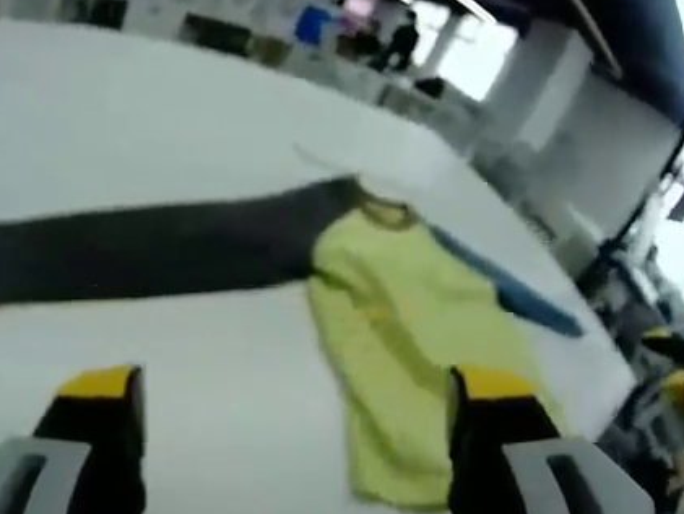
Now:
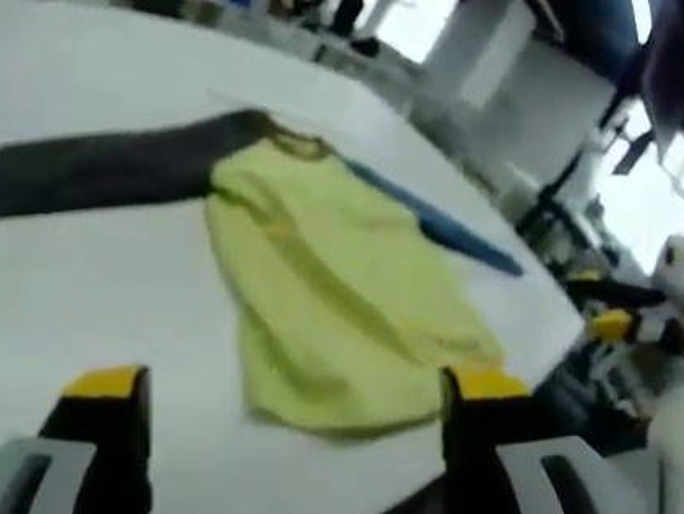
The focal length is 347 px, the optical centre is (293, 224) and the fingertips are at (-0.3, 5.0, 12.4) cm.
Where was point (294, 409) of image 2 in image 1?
[392, 487]
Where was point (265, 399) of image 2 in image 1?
[368, 480]
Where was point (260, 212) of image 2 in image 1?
[360, 294]
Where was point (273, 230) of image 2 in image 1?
[372, 312]
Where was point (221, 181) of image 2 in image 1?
[322, 261]
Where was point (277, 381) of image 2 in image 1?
[379, 463]
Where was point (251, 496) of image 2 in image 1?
out of view
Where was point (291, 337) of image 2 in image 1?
[389, 419]
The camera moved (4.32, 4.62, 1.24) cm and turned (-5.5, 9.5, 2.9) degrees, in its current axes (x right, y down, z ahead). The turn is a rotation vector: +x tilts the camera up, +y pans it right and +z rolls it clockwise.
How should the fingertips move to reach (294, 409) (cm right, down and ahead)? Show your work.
In image 1: (392, 487)
Lens distortion: too large to triangulate
Depth ≈ 19.6 cm
Right of the camera ≈ 0.1 cm
Down from the camera ≈ 11.6 cm
Offset = (right, down, depth) - fingertips = (0.1, 11.6, 19.6) - (-0.3, 5.0, 12.4) = (0.4, 6.6, 7.2) cm
Would the fingertips close on that exact spot? no
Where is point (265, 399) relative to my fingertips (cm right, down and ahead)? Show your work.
In image 1: (368, 480)
Lens distortion: too large to triangulate
Depth ≈ 19.4 cm
Right of the camera ≈ -1.7 cm
Down from the camera ≈ 10.8 cm
Offset = (right, down, depth) - fingertips = (-1.7, 10.8, 19.4) - (-0.3, 5.0, 12.4) = (-1.4, 5.8, 7.0) cm
Would the fingertips close on that exact spot? no
